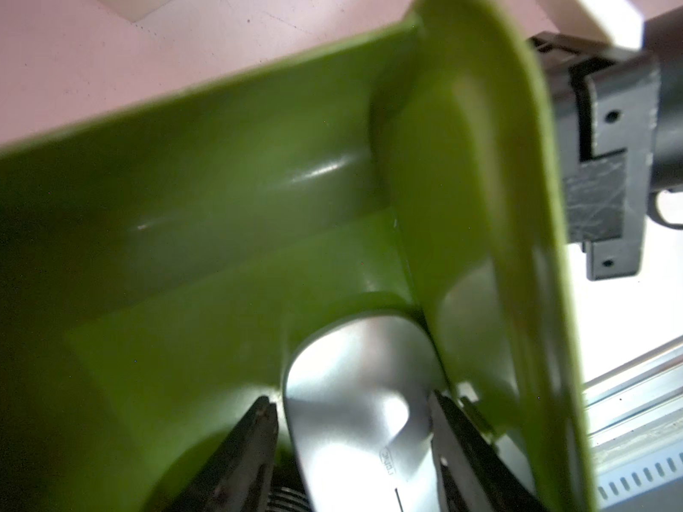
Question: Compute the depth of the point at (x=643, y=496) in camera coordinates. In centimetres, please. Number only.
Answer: 27.3

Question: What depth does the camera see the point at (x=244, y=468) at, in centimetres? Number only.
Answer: 7.6

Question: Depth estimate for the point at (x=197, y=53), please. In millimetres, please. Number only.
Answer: 208

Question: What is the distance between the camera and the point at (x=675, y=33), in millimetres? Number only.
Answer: 79

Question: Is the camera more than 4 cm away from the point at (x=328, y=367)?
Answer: Yep.

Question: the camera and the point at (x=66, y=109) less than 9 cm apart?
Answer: Nope.

